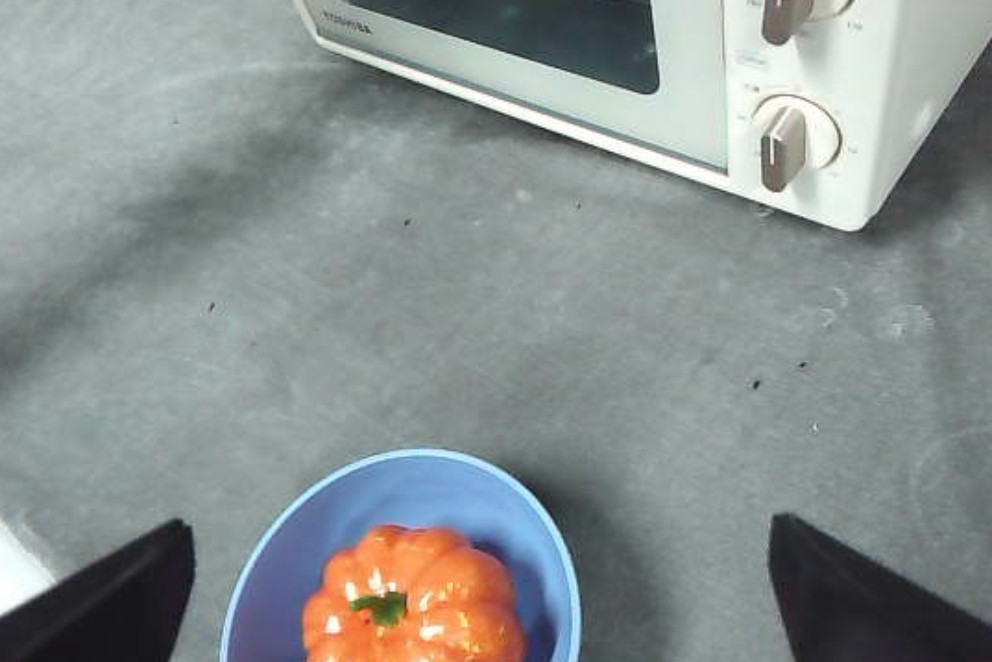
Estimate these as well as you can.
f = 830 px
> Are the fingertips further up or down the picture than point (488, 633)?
up
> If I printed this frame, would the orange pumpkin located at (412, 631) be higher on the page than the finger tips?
nope
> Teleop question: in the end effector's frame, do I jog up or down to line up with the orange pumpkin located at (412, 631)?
down
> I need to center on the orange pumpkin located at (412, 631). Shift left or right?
left
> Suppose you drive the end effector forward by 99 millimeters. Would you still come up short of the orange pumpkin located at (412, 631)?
yep
